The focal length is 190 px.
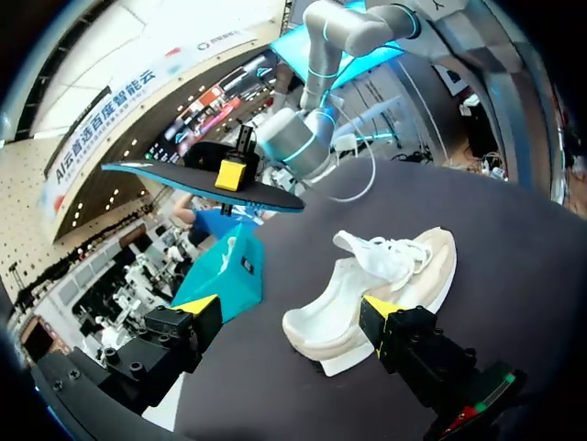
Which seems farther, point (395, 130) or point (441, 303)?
point (395, 130)

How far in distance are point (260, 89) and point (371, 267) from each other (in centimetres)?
692.7

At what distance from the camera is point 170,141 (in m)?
5.49

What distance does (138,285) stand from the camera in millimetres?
4060

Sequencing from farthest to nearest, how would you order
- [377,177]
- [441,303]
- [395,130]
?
[395,130] > [377,177] > [441,303]

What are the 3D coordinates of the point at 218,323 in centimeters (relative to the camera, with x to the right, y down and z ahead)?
(-4.1, 5.6, 9.4)

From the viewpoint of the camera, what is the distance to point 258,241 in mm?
824

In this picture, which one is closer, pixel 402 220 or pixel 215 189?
pixel 215 189

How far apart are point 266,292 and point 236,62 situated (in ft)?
22.84

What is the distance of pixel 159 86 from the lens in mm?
3614

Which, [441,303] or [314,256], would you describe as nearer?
[441,303]

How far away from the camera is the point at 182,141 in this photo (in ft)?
18.38

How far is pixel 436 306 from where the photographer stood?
0.643 feet

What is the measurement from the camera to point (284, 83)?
499.4cm

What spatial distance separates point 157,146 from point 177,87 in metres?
2.42

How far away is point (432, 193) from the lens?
38.1 centimetres

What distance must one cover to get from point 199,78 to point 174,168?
6.66m

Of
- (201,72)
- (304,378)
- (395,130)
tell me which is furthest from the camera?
(201,72)

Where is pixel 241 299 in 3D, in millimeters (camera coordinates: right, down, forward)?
(-137, 203, 496)

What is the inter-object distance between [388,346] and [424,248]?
196mm

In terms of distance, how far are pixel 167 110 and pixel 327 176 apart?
257.08 inches

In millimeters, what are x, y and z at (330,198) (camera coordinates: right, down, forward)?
(157, -106, 765)

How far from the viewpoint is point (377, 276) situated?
178 mm
